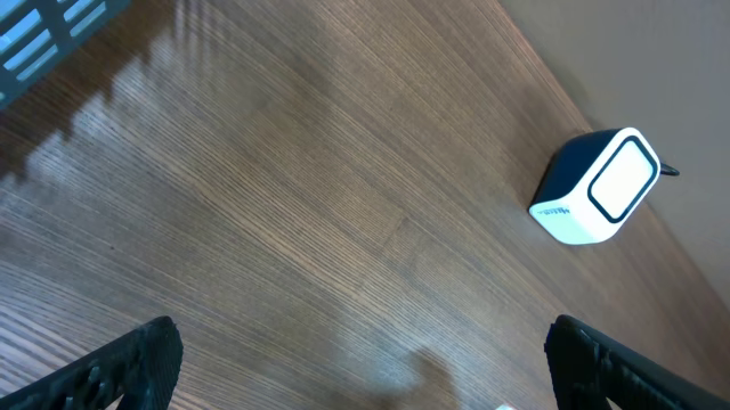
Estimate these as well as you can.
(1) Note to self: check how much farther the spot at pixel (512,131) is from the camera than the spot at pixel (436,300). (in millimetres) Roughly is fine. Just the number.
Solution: 59
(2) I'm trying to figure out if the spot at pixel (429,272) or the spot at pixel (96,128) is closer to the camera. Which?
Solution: spot at pixel (96,128)
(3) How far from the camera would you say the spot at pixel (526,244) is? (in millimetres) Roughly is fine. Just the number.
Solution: 437
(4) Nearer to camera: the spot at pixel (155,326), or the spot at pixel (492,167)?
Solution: spot at pixel (155,326)
